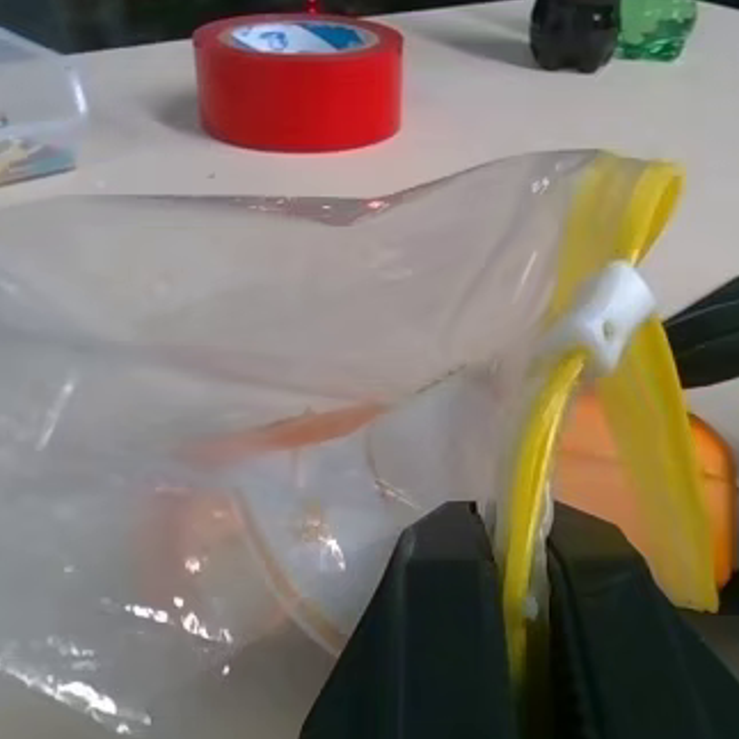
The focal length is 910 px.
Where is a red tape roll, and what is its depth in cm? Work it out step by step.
Location: (307, 83)
Edge pixels: (197, 82), (399, 82)
Size in the image = 399 - 197 = 202 px
Real size ≈ 10.0 cm
Distance from the camera = focal length · real size / size in the image = 910 · 10.0 / 202 = 45.0 cm
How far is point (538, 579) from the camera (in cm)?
7.8
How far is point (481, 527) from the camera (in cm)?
8.2
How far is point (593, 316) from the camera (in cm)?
9.1
